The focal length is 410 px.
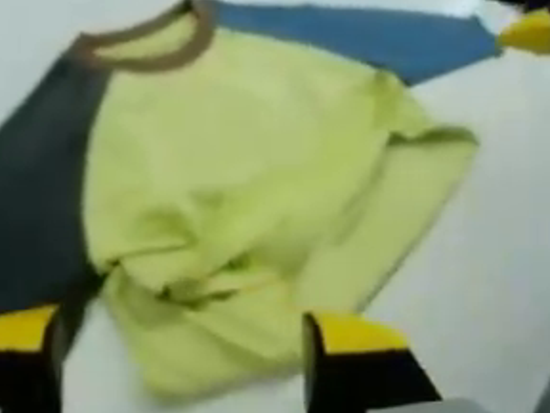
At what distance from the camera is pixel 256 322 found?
0.213m

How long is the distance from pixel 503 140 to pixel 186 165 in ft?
1.132

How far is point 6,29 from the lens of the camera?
287mm

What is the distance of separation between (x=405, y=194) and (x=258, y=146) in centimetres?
12.0

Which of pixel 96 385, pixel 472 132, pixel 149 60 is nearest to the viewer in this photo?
pixel 96 385

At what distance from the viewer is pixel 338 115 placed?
32.8 centimetres

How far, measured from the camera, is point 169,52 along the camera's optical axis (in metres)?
0.316

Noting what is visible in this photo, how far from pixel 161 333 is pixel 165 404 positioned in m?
0.040

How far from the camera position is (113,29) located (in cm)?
32.2

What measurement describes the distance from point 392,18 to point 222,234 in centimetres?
38.7

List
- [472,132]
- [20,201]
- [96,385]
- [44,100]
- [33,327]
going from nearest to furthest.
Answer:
[33,327] → [96,385] → [20,201] → [44,100] → [472,132]

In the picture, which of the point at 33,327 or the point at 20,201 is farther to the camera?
the point at 20,201

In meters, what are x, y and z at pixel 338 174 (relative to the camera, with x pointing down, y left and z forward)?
(-0.021, -0.045, 0.283)

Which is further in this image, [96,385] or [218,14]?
[218,14]

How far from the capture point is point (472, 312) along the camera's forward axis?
0.273m

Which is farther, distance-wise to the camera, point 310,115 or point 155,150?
point 310,115

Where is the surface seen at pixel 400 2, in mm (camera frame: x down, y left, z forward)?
(-271, -189, 502)

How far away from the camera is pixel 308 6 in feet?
1.371

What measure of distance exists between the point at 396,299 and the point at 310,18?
0.301m

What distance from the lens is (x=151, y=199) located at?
0.237 m

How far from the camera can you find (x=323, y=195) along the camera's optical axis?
0.881ft

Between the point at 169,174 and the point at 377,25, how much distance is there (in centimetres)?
32.6

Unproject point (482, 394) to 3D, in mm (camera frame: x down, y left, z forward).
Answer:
(136, -155, 242)
